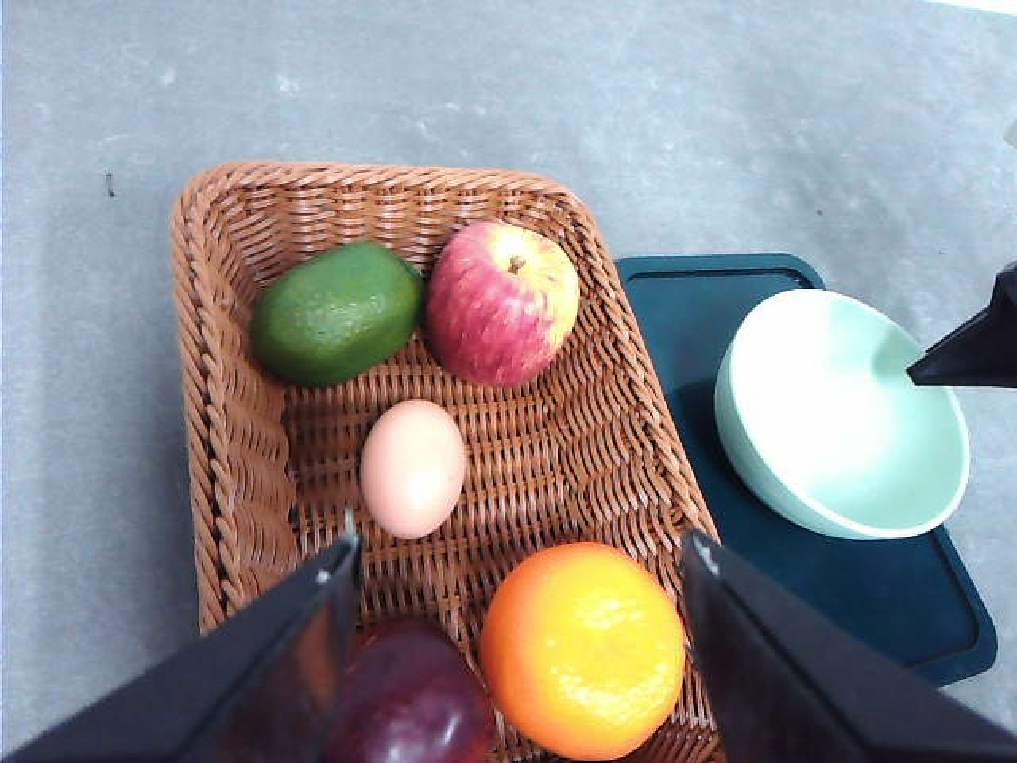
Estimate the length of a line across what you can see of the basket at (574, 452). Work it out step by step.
Actual size ~ 19.9 cm
Endpoints: (186, 428), (660, 392)
Size in the image = sqrt((660 - 186)**2 + (428 - 392)**2) = 475 px
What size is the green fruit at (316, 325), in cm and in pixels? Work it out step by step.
Actual size ~ 8.0 cm
Endpoints: (257, 357), (417, 272)
Size in the image = sqrt((417 - 257)**2 + (357 - 272)**2) = 181 px
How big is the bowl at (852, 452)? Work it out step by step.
Actual size ~ 13.5 cm
Endpoints: (729, 350), (960, 495)
Size in the image = sqrt((960 - 729)**2 + (495 - 350)**2) = 273 px
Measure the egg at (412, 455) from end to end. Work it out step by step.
Actual size ~ 5.9 cm
Endpoints: (412, 399), (412, 538)
Size in the image = 538 - 399 = 139 px
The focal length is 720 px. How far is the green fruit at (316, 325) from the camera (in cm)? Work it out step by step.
Depth = focal length * actual size / size in the image = 720 * 8.0 / 181 = 31.8 cm
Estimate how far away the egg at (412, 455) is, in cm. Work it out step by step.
Depth = focal length * actual size / size in the image = 720 * 5.9 / 139 = 30.6 cm
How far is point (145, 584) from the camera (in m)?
0.289
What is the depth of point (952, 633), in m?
0.394
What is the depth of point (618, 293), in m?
0.357
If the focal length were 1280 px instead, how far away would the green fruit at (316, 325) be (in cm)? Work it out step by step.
Depth = focal length * actual size / size in the image = 1280 * 8.0 / 181 = 56.6 cm
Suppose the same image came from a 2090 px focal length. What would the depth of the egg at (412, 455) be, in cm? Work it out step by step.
Depth = focal length * actual size / size in the image = 2090 * 5.9 / 139 = 88.7 cm
